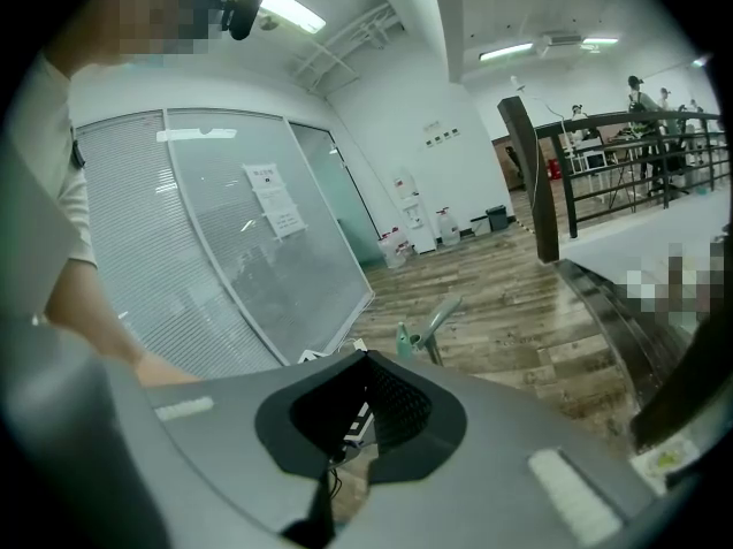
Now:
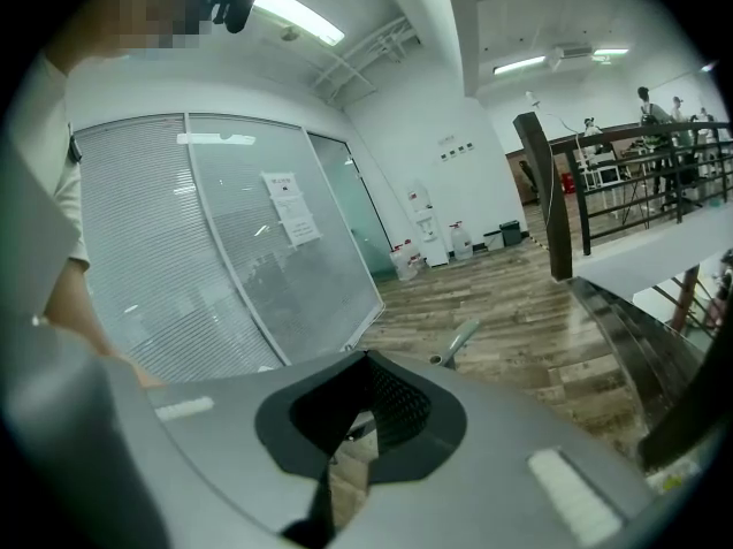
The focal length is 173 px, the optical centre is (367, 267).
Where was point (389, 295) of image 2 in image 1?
[378, 283]
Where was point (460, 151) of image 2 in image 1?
[446, 137]
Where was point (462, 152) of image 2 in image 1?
[447, 138]
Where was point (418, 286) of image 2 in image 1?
[406, 272]
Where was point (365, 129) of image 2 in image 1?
[348, 117]
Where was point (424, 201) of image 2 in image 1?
[410, 188]
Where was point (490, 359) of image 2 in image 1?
[479, 341]
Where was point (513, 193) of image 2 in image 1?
[499, 179]
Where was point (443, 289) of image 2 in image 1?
[431, 275]
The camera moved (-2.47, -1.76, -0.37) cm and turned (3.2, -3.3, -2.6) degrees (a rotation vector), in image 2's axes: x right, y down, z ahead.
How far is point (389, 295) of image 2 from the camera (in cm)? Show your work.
In image 1: (378, 283)
Lens distortion: small
With the camera's turn undone = (378, 283) rotated by (-3.2, 3.3, 2.6) degrees = (387, 294)
Disparity in x = 387 - 389 = -2 px, too small to triangulate
Depth by eye ≈ 241.6 cm
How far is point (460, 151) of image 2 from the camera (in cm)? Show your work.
In image 1: (446, 137)
Lens distortion: too large to triangulate
Depth by eye ≈ 204.3 cm
